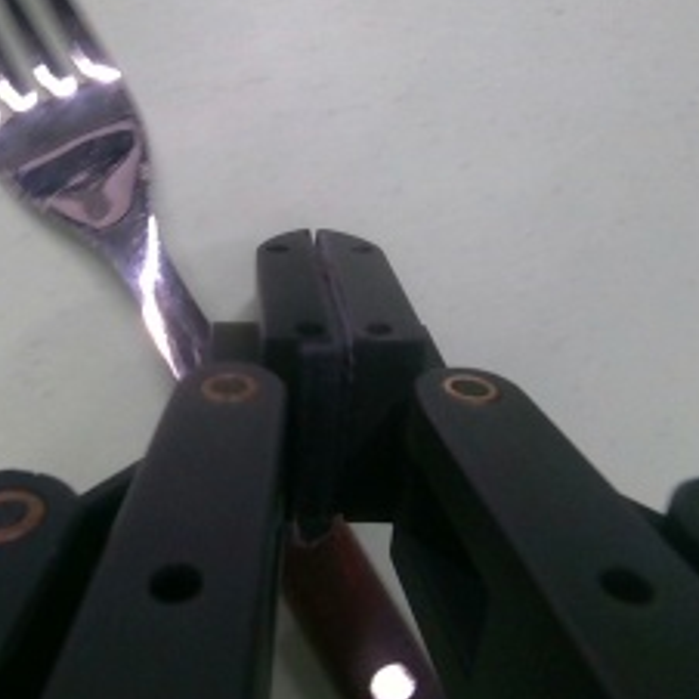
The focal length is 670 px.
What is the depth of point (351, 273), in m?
0.094
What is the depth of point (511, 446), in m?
0.071
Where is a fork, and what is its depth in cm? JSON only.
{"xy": [51, 112], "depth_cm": 10.5}
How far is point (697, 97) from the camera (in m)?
0.124
